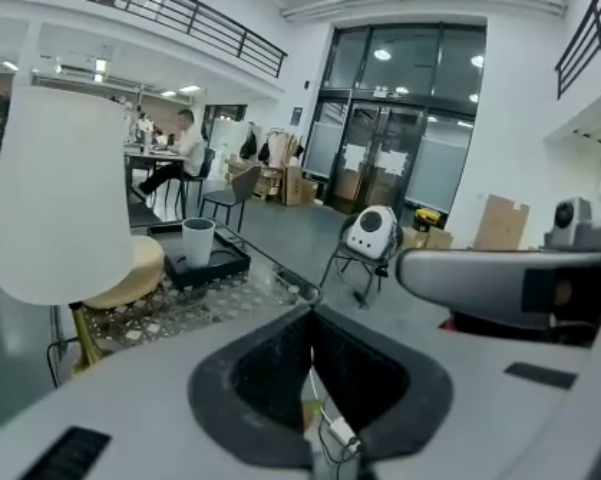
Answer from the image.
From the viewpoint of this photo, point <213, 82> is 430.2 centimetres away.
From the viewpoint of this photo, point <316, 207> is 462.2 centimetres away.
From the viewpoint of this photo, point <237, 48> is 366.1 centimetres away.
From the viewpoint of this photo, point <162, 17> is 233.3 centimetres away.
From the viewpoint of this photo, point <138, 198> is 256.1 centimetres away.
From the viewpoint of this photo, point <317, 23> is 388.1 centimetres away.
